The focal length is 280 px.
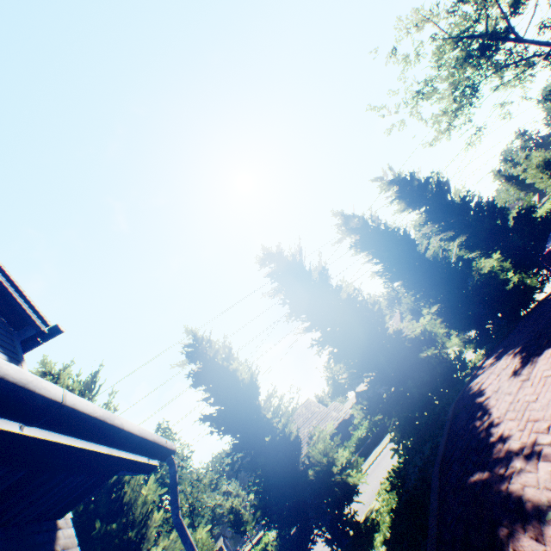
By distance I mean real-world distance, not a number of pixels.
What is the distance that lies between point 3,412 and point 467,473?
5704mm

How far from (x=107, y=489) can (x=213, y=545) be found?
4887 cm

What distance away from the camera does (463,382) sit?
8.91m

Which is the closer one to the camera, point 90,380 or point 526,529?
point 526,529

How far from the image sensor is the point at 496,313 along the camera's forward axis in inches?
531

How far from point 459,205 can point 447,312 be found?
22.5 feet

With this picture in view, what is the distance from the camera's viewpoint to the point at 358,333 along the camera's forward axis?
11.0 m

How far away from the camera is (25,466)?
7.82 ft

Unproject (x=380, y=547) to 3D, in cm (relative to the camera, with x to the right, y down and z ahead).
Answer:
(224, 582, 590)

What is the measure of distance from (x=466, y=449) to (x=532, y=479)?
215cm

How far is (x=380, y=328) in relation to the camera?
11984 mm

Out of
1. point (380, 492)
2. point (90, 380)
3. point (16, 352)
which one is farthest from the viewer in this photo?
point (90, 380)

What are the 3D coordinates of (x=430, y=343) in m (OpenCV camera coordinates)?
(5.78, 2.53, 10.30)

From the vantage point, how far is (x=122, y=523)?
775 centimetres

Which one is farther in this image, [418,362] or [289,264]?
[289,264]

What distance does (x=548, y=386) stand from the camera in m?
4.21

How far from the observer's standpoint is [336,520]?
25.2ft

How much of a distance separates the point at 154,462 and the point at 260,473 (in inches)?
258

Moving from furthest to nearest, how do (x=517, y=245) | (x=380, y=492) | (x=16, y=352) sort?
(x=517, y=245)
(x=380, y=492)
(x=16, y=352)

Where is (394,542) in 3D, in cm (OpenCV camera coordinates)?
(212, 475, 490)

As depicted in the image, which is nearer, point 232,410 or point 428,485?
point 428,485

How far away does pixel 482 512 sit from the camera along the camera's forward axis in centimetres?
329

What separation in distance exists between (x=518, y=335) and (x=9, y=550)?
11.8m
